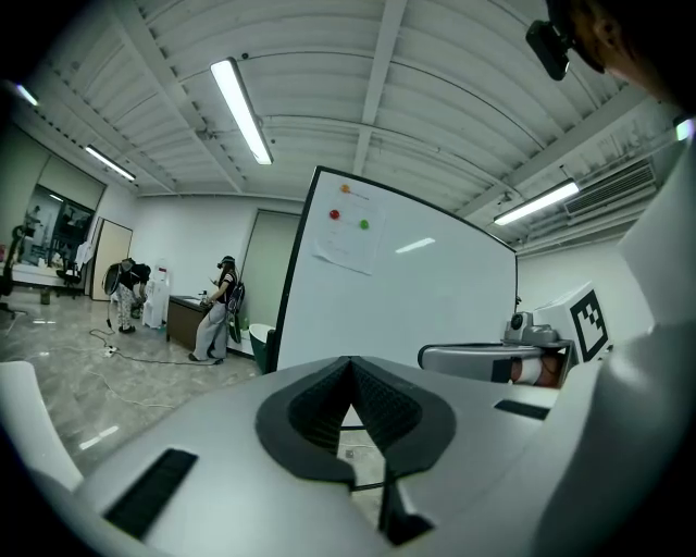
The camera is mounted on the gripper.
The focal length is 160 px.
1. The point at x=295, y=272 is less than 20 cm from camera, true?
no
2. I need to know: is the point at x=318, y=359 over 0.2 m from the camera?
yes
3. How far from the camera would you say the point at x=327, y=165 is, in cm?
Maybe 189.6 cm.
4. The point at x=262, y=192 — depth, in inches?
It's roughly 103.1 in from the lens.
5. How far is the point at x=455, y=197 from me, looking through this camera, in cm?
Its depth is about 194.3 cm.
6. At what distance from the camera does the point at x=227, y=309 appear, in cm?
Roughly 213.9 cm from the viewpoint.
